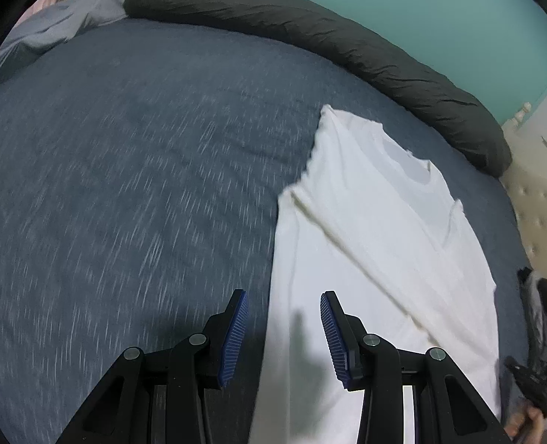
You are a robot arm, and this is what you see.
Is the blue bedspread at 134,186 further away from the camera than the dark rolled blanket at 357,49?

no

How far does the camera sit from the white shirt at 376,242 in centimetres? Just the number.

23.8

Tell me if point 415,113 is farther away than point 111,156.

yes

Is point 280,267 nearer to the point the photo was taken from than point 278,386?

no

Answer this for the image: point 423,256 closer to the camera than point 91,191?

no

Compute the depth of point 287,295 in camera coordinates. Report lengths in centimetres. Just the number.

17.1

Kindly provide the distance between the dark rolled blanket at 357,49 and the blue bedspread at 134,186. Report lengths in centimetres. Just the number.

74.6

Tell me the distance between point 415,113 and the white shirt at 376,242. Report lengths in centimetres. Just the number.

71.8

